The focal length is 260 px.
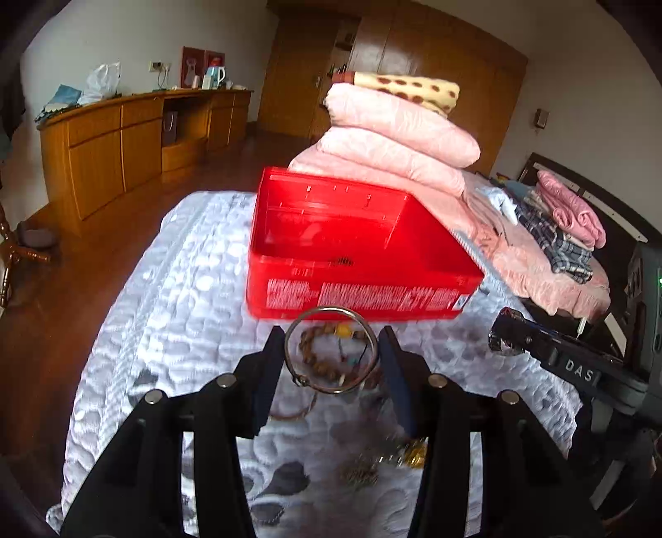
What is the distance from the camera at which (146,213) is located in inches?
44.56

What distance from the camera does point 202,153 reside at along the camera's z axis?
177.1cm

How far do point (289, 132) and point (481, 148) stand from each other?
2854mm

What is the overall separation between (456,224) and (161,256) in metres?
0.861

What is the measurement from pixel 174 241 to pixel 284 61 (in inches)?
160.29

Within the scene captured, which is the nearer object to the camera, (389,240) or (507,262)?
(389,240)

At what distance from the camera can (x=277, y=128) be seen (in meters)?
3.457

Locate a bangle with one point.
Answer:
(331,350)

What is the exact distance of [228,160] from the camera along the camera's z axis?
6.609 ft

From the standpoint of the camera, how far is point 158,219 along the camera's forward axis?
112.4 centimetres

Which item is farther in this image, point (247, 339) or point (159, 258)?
point (159, 258)

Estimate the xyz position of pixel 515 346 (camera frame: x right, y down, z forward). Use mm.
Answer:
(144, 58, 157)

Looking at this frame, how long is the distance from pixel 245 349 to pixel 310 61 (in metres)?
4.067

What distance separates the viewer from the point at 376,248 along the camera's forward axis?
0.374 metres

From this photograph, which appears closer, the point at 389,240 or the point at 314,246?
the point at 314,246

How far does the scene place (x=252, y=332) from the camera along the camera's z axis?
0.684 feet

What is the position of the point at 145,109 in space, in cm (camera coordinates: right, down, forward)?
(-113.5, -98.3, 98.4)

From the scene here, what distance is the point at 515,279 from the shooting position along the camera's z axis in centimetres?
86.1
